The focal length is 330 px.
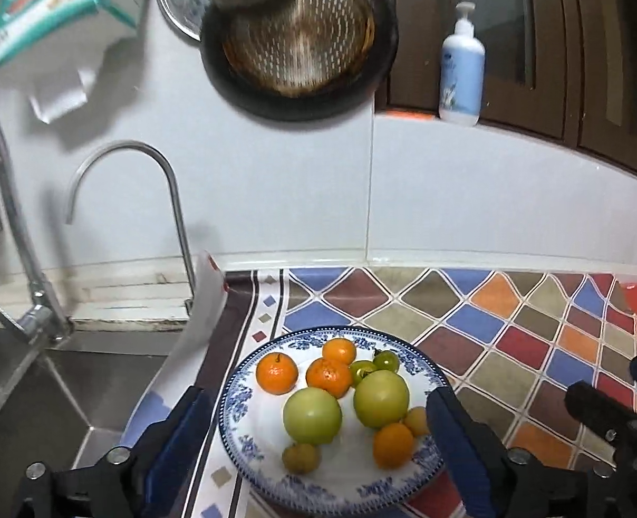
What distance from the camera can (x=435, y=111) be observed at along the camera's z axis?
0.43 m

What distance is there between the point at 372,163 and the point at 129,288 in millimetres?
406

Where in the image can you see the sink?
[32, 394]

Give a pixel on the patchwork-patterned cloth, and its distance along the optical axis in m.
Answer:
[480,325], 0.390 m

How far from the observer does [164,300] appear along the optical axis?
0.45 meters

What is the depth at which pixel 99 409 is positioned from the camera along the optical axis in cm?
28.5

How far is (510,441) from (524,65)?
0.56 metres

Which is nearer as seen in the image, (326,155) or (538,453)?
(538,453)

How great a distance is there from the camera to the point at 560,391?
273 mm

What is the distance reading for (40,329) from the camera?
34.1 cm

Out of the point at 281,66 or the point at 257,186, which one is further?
the point at 257,186

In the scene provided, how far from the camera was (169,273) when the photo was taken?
451 mm

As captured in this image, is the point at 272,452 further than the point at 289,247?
No

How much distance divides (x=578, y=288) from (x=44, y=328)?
887mm

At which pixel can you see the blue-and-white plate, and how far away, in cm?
(237, 420), 25.3 cm

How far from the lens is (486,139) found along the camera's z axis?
387 millimetres

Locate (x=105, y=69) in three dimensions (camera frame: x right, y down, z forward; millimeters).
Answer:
(-288, -276, 319)

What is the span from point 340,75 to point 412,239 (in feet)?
0.81

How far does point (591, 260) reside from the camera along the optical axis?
469 millimetres

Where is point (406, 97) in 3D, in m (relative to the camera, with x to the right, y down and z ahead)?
(0.129, -0.243, 0.428)
